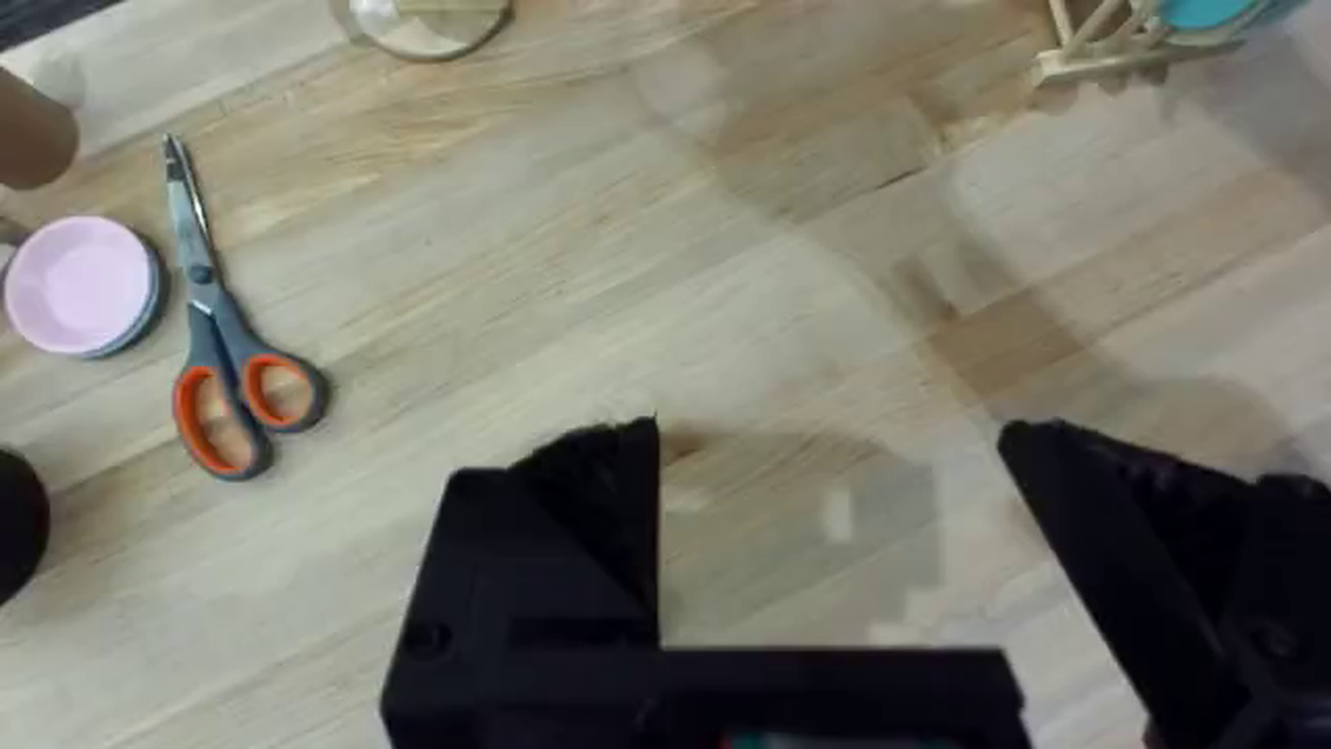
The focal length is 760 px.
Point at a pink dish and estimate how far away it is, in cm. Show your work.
Location: (77, 286)
Edge pixels: (85, 217), (85, 356)
Size in the image = 356 - 217 = 139 px
True size ≈ 8.0 cm
Depth = focal length × true size / size in the image = 760 × 8.0 / 139 = 43.7 cm
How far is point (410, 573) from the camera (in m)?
0.410
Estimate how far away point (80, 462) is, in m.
0.422
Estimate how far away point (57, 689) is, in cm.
40.1
